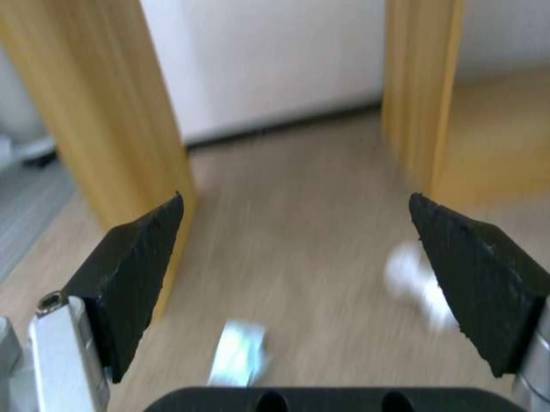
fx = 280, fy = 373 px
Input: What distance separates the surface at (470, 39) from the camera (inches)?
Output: 36.2 inches
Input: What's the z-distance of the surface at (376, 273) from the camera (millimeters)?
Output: 587 millimeters
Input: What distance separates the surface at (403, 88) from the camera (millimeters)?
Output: 719 millimeters
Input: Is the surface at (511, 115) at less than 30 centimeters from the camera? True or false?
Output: false
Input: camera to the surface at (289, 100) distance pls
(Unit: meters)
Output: 1.033 meters
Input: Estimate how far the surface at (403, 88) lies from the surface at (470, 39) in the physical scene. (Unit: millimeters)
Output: 426 millimeters
